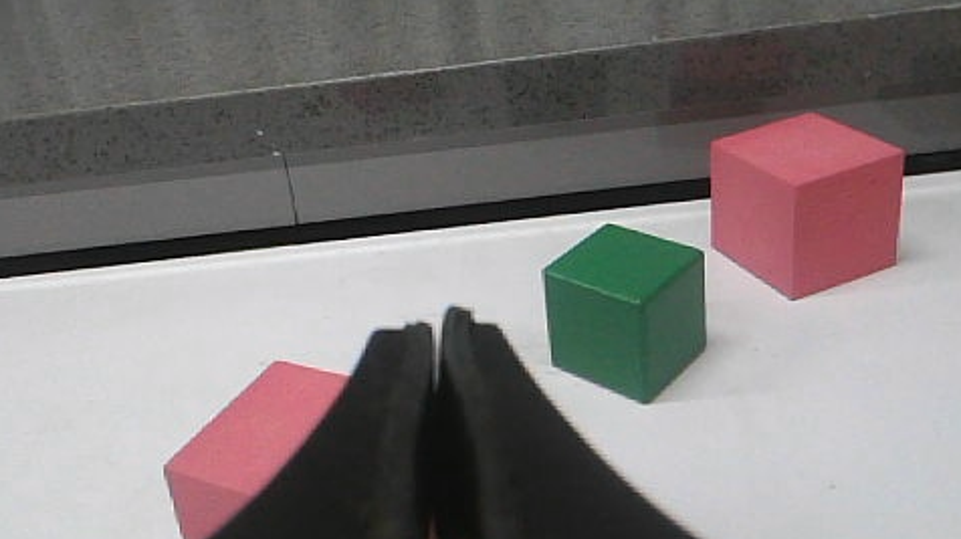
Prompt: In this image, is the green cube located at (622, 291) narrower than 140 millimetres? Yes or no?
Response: Yes.

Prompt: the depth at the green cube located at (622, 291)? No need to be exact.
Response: 390 millimetres.

